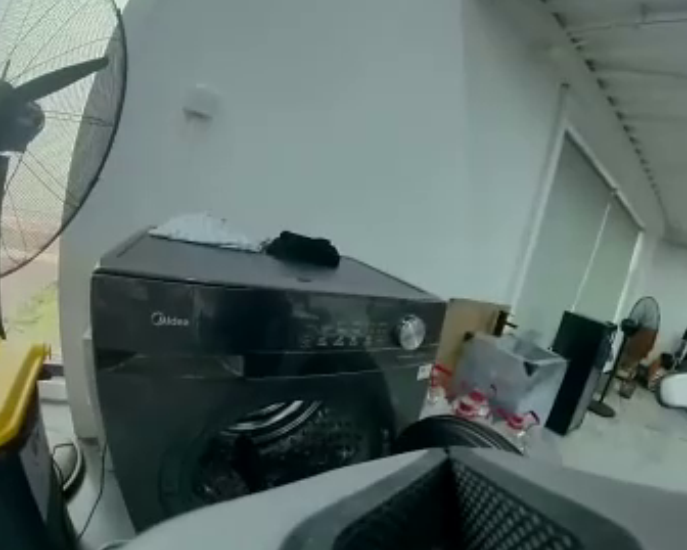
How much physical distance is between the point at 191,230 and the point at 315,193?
603 mm

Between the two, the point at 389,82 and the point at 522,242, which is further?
the point at 522,242

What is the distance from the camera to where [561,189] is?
6.926ft

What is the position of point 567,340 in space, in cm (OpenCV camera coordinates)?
(182.9, 53.9, 206.0)

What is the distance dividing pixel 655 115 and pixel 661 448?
3139mm

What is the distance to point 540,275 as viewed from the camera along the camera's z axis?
7.388 feet

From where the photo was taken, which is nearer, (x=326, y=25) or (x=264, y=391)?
(x=264, y=391)

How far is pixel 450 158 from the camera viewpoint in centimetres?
146.2

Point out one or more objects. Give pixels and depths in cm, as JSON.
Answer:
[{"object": "machine", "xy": [250, 379], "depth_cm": 45.6}]

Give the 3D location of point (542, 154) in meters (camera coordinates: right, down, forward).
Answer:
(1.312, -0.879, 1.759)

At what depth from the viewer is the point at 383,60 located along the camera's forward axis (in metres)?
1.201

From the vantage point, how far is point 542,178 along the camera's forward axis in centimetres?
180.1

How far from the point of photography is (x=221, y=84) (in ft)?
3.346

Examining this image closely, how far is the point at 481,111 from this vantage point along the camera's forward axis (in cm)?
146.4

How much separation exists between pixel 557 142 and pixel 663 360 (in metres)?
4.447

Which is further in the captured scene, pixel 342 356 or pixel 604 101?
pixel 604 101

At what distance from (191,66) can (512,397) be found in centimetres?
198.2

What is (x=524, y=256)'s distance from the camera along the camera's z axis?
1.863 meters
